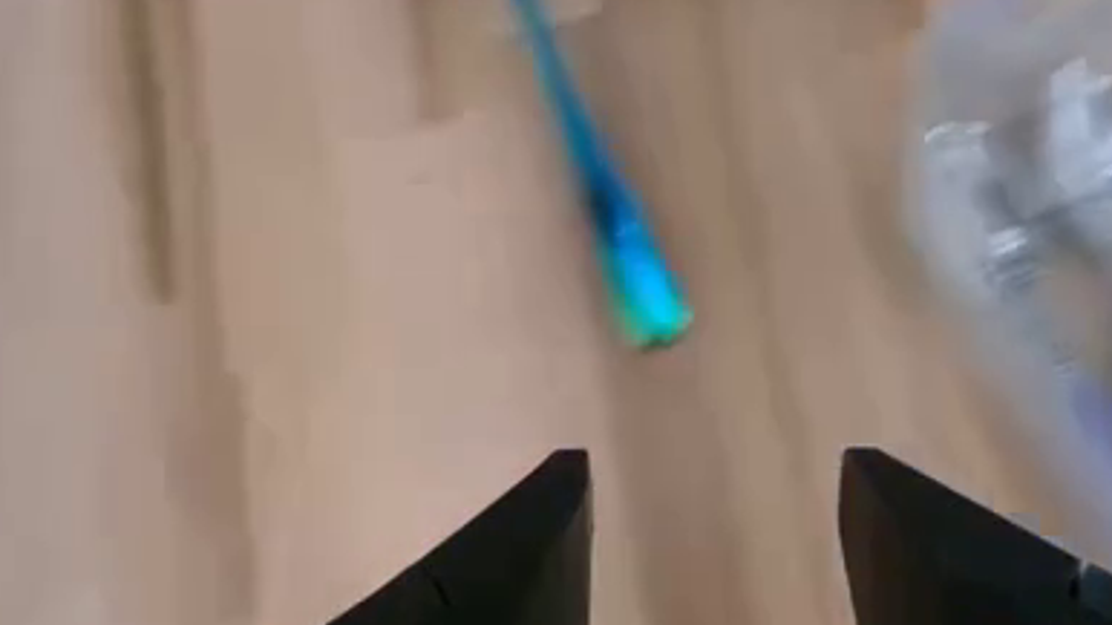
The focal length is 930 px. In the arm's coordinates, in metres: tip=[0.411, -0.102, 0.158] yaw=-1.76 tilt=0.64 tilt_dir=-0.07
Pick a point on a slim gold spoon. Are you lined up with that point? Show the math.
Slim gold spoon: pixel (136, 30)
Spot straight below the gripper: (730, 540)
Error right in the image ≈ -0.195 m
Error up in the image ≈ 0.166 m
Image right, in the arm's axes = (cos(yaw), sin(yaw)) = (cos(-1.76), sin(-1.76)) = (-0.188, -0.982)
Image up, in the arm's axes = (-sin(yaw), cos(yaw)) = (0.982, -0.188)
Move = error right × image right + error up × image up = -0.195 × (-0.188, -0.982) + 0.166 × (0.982, -0.188) = (0.200, 0.160) m
Target = tip + move = (0.411, -0.102) + (0.200, 0.160) = (0.611, 0.058) m
Distance to move = √(0.200² + 0.160²) = 0.256 m
Lined up (within 0.02 m)? 0.256 ≥ 0.02, so no
